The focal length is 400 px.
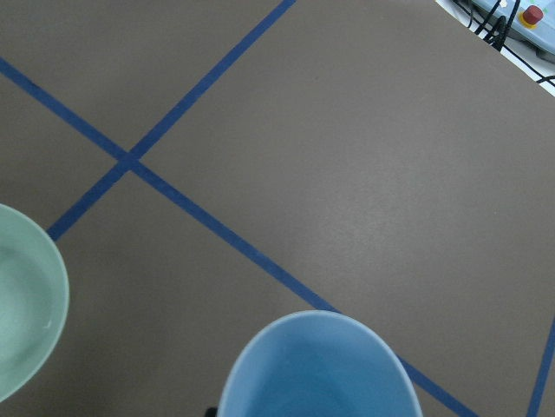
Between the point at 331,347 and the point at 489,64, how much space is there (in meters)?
0.45

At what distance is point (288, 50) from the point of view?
395mm

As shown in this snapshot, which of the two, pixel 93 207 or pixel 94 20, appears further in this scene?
pixel 94 20

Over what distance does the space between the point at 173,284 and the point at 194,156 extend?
4.14 inches

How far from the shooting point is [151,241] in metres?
0.30

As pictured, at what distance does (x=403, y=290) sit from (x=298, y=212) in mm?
112

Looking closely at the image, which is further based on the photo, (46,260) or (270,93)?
(270,93)

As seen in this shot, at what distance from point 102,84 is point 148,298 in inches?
7.00

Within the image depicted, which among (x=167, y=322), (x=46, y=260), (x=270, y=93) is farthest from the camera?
(x=270, y=93)

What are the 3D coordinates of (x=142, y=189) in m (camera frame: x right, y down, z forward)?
(-0.104, -0.013, 0.308)

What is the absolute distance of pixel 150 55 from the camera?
1.142 feet

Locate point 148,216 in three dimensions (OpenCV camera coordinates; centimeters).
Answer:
(-9.7, 0.7, 30.2)

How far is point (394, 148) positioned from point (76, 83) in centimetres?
28.7

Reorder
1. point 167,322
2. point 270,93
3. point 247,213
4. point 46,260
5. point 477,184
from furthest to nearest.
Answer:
point 477,184, point 270,93, point 247,213, point 167,322, point 46,260

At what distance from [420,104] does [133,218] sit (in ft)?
1.01

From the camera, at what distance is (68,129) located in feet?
1.00

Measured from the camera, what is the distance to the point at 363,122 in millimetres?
392

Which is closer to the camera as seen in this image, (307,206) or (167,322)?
(167,322)

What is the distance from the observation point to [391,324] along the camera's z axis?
0.33 m

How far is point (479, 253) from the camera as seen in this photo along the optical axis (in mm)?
379

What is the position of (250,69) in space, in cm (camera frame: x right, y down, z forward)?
(-2.6, -12.8, 37.4)

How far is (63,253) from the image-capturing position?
27.7 centimetres

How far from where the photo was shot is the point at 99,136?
31.1 cm
